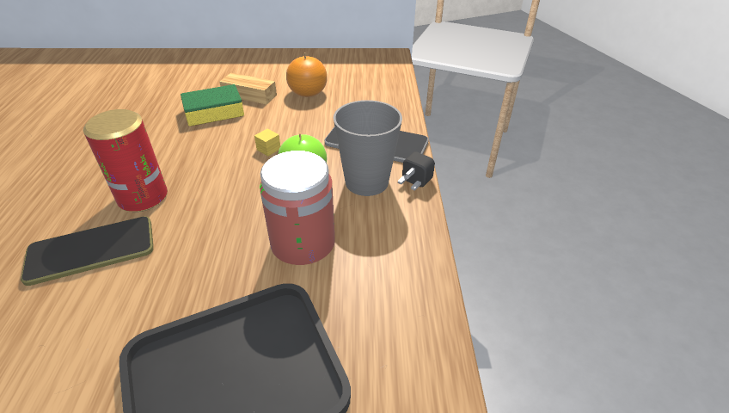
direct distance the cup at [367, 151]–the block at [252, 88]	344 mm.
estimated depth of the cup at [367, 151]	581 mm.
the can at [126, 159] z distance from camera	560 mm.
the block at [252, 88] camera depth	820 mm.
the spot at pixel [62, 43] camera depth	1037 mm.
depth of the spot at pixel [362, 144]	573 mm.
